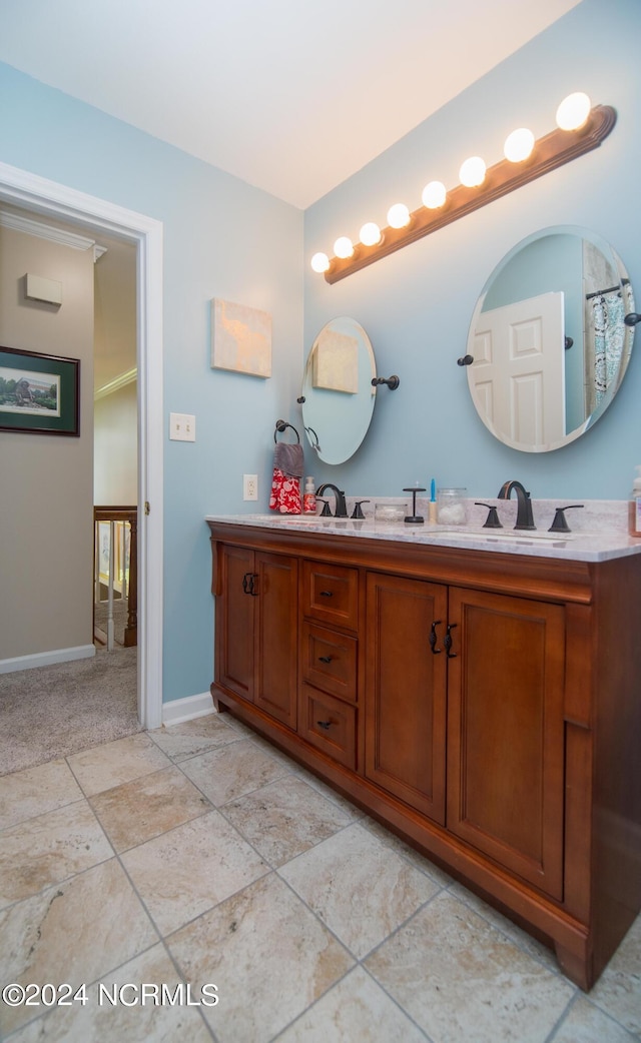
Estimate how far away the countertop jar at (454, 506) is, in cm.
167.2
